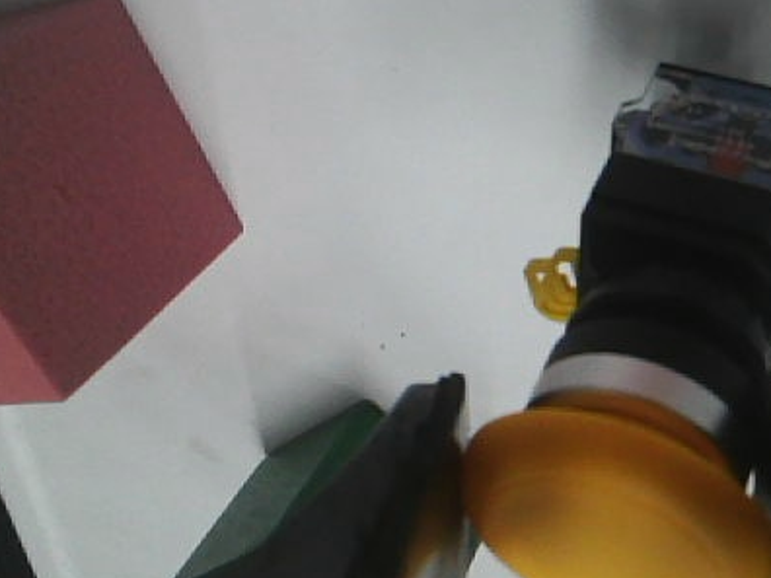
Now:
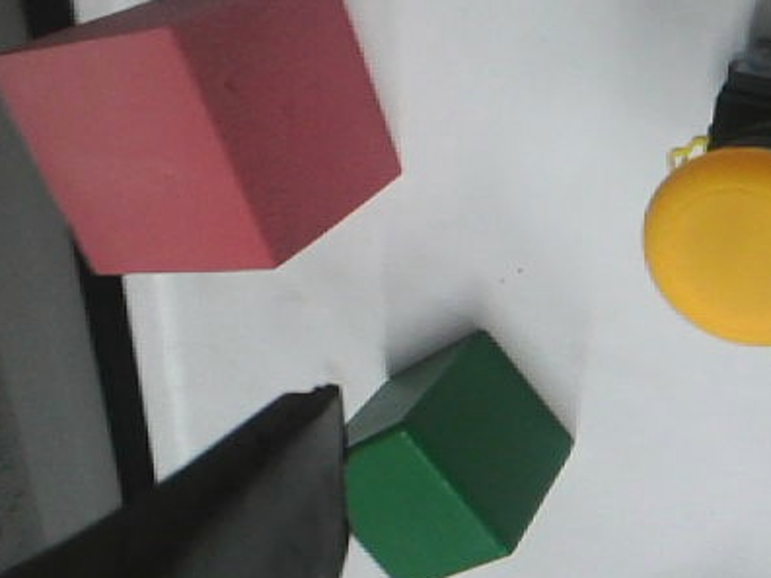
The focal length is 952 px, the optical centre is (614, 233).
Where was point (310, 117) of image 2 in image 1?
[101, 189]
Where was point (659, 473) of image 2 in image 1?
hidden
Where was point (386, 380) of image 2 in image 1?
[264, 458]
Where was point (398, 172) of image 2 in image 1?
[238, 230]
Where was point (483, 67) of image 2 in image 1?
[324, 102]
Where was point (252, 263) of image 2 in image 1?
[40, 396]
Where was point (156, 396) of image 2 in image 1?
[8, 479]
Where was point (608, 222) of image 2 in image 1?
[501, 278]
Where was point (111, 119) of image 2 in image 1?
out of view
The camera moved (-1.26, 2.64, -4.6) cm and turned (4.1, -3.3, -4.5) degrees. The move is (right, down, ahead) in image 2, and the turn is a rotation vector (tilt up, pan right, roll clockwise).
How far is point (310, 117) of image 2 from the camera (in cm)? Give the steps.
In image 1: (101, 189)
Lens distortion: small
With the camera's turn undone = (101, 189) rotated by (-4.1, 3.3, 4.5) degrees = (173, 221)
Shift in x = 173 - 310 = -137 px
Pixels from centre = 173 - 614 = -441 px
Depth = (focal length × move right - pixels from centre × move ahead) / shift = (952 × (-1.26) - (-441) × (-4.6)) / (-137) = (-1199.52 - 2028.6) / (-137) = -3228.12 / (-137) = 23.6 cm
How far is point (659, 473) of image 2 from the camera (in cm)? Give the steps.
In image 1: hidden, so can't triangulate
Estimated depth ≈ 29.5 cm
